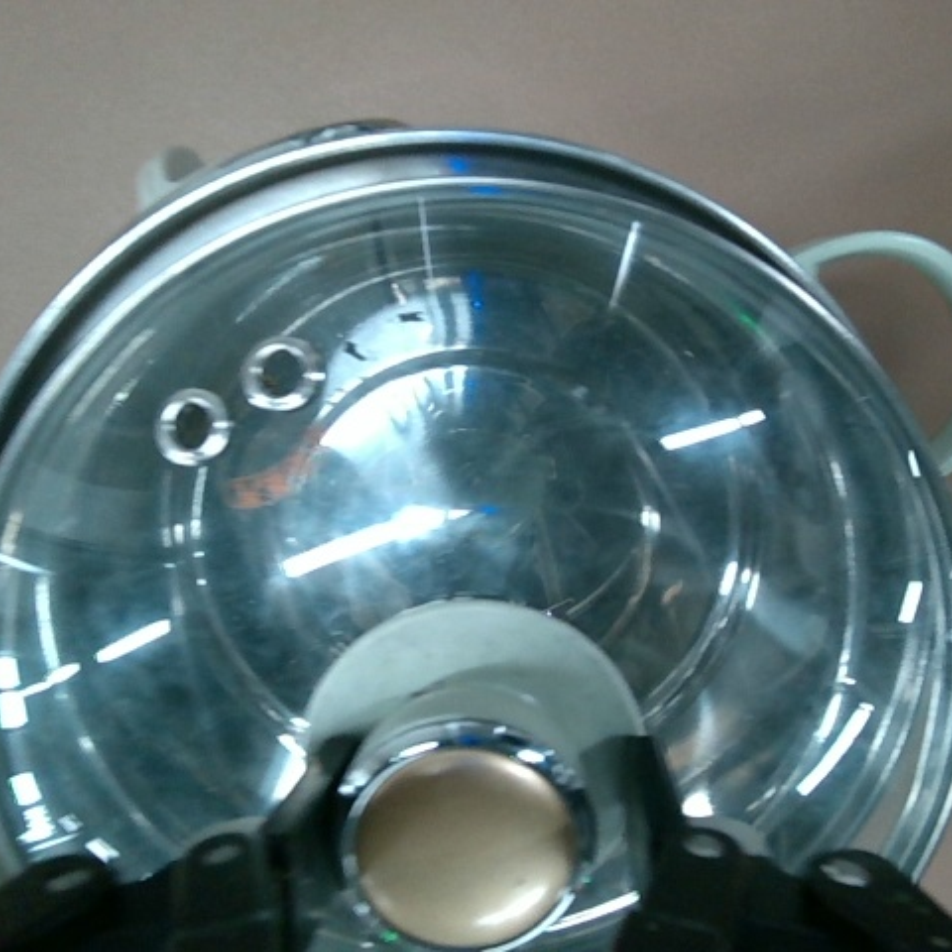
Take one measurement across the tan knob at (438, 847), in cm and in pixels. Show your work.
Actual size ≈ 3.8 cm
Endpoints: (354, 847), (576, 847)
Size in the image = 576 - 354 = 222 px
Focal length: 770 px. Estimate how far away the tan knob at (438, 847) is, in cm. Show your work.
Depth = focal length * actual size / size in the image = 770 * 3.8 / 222 = 13.2 cm
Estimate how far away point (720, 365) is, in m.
0.18
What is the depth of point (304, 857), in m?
0.12
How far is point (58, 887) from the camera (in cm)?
10.2
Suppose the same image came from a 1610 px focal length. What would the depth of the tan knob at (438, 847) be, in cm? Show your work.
Depth = focal length * actual size / size in the image = 1610 * 3.8 / 222 = 27.6 cm
